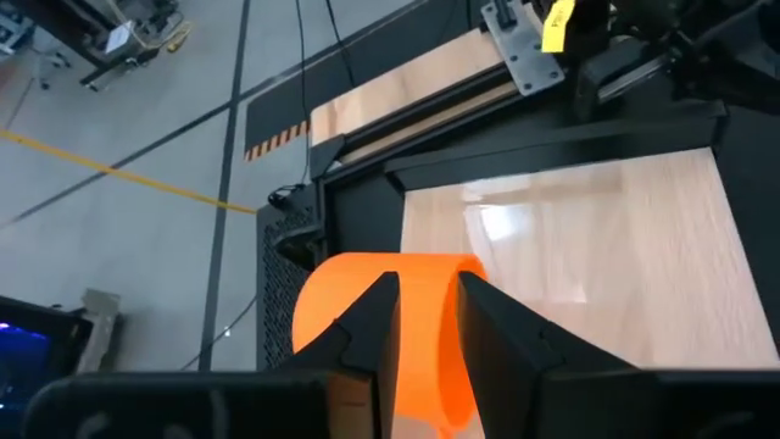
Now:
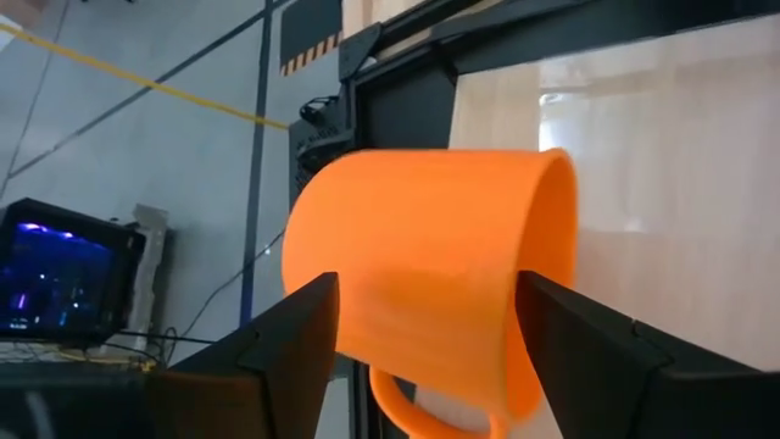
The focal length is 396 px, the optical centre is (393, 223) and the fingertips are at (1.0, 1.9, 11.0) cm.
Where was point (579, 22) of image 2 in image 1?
[484, 161]
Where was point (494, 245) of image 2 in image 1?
[427, 318]
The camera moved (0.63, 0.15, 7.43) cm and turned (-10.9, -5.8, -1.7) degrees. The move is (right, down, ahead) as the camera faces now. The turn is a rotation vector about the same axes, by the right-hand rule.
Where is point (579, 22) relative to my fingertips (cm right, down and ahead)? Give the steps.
Match in image 1: (484, 161)
Lens distortion: small
With the camera's turn undone = (484, 161) rotated by (10.9, 5.8, 1.7) degrees = (536, 81)
Parallax in y = 81 − 22 = 59 px
Pixels from centre = 81 − 223 = -142 px
Depth = (focal length × move down − pixels from centre × move ahead) / parallax = (396 × 0.15 − (-142) × 7.43) / 59 = (59.4 − (-1055.06)) / 59 = 1114.46 / 59 = 18.9 cm
Right of the camera ≈ 9.1 cm
Down from the camera ≈ -9.7 cm
From the fingertips = (right, down, depth) − fingertips = (9.1, -9.7, 18.9) − (1.0, 1.9, 11.0) = (8.1, -11.6, 7.9) cm
Between the fingers? no
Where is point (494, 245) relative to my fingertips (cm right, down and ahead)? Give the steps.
Match in image 1: (427, 318)
Lens distortion: small
With the camera's turn undone = (427, 318) rotated by (10.9, 5.8, 1.7) degrees = (465, 243)
Parallax in x = 465 − 494 = -29 px
Pixels from centre = 465 − 393 = 72 px
Depth = (focal length × move right − pixels from centre × move ahead) / parallax = (396 × 0.63 − 72 × 7.43) / (-29) = (249.48 − 534.96) / (-29) = -285.48 / (-29) = 9.8 cm
Right of the camera = (x − centre x) × depth / focal length = (494 − 393) × 9.8 / 396 = 2.5 cm
Down from the camera = (y − centre y) × depth / focal length = (245 − 223) × 9.8 / 396 = 0.5 cm
From the fingertips = (right, down, depth) − fingertips = (2.5, 0.5, 9.8) − (1.0, 1.9, 11.0) = (1.5, -1.4, -1.2) cm
Between the fingers? maybe
